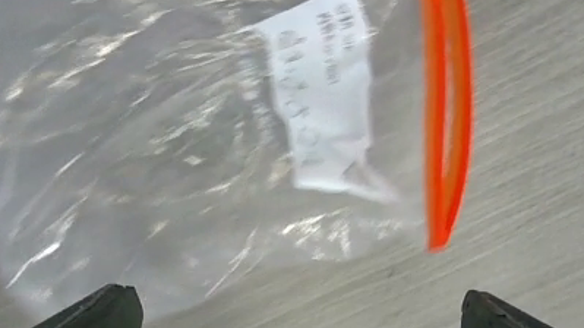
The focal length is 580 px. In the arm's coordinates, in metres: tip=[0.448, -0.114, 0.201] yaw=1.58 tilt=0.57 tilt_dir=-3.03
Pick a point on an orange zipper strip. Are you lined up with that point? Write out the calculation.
Orange zipper strip: at (445, 18)
Going straight down, the gripper lands at: (322, 159)
Offset right in the image ≈ 0.062 m
Offset up in the image ≈ 0.074 m
Image right, in the arm's axes = (cos(yaw), sin(yaw)) = (cos(1.58), sin(1.58)) = (-0.009, 1.000)
Image up, in the arm's axes = (-sin(yaw), cos(yaw)) = (-1.000, -0.009)
Move = offset right × image right + offset up × image up = 0.062 × (-0.009, 1.000) + 0.074 × (-1.000, -0.009) = (-0.075, 0.061) m
Goal = tip + move = (0.448, -0.114) + (-0.075, 0.061) = (0.373, -0.053) m
Length of the move = √((-0.075)² + 0.061²) = 0.097 m
Lined up (within 0.02 m)? 0.097 ≥ 0.02, so no
